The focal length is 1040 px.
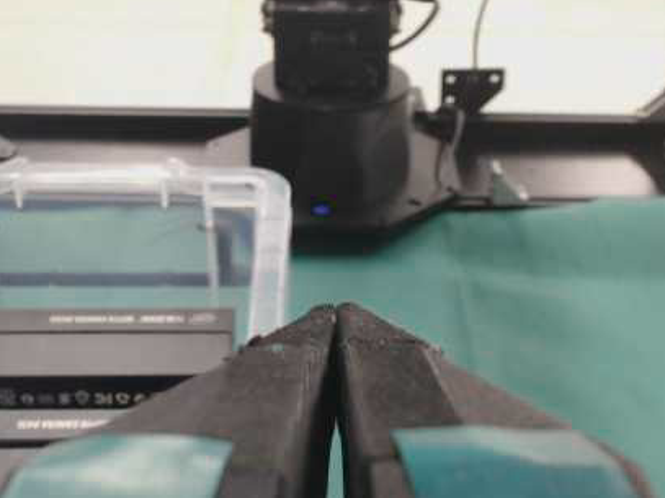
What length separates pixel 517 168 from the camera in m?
0.797

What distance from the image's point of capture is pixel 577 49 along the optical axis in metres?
2.620

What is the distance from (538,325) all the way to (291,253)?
17.1 centimetres

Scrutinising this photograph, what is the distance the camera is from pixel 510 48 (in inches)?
102.74

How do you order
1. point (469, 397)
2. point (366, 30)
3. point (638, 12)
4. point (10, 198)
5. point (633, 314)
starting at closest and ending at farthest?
point (469, 397)
point (10, 198)
point (633, 314)
point (366, 30)
point (638, 12)

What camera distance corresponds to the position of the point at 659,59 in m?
2.585

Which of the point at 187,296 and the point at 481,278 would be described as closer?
the point at 187,296

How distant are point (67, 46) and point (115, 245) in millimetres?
2110

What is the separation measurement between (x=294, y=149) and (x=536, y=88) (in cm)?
173.9

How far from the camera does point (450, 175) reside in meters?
0.768

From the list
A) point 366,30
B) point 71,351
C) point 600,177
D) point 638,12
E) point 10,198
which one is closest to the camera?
point 71,351

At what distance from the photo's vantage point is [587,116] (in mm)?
846

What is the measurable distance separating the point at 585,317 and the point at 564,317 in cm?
1.3

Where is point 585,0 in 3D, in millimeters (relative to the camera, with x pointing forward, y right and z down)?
(2985, 718, -704)

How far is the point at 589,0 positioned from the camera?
2.987 meters

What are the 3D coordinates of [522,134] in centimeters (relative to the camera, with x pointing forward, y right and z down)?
(84.9, 15.3, -9.3)

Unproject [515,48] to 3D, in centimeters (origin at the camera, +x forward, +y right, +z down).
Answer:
(261.2, 45.5, -49.9)

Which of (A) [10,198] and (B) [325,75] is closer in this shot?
(A) [10,198]

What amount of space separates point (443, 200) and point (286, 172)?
0.367ft

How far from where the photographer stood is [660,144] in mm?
841

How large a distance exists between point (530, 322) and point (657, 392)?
528 millimetres

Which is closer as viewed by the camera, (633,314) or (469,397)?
(469,397)

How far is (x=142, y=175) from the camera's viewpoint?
19.30 inches
